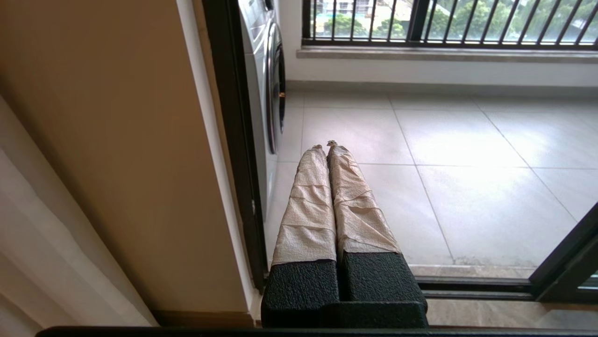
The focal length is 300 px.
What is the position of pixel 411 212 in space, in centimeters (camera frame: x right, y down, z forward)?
(52.1, 17.8, 139.9)

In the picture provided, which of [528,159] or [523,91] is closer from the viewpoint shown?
[528,159]

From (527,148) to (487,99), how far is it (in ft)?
1.870

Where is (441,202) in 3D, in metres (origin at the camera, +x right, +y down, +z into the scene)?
(0.689, 0.139, 1.459)

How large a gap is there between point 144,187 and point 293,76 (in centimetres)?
198.9

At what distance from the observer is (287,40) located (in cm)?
230.7

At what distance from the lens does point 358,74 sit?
93.88 inches

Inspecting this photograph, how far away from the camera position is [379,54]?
2.268 meters

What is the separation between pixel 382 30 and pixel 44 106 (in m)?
2.485

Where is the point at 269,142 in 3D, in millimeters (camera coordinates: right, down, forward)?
(-115, -124, 1202)

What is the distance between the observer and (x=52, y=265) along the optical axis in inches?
24.92

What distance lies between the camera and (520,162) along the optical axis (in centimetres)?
171.0

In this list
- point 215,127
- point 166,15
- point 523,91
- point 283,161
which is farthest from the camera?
point 523,91

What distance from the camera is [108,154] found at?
1.919ft

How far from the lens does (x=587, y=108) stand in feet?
6.837

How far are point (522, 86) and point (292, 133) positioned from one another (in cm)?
190.4

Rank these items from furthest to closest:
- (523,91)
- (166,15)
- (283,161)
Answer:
(523,91) > (283,161) > (166,15)

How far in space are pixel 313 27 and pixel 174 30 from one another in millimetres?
2310

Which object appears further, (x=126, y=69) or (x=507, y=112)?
(x=507, y=112)

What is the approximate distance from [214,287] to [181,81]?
2.029 ft

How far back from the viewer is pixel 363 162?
1.644 metres

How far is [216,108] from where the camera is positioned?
590 mm

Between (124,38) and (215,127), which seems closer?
(124,38)
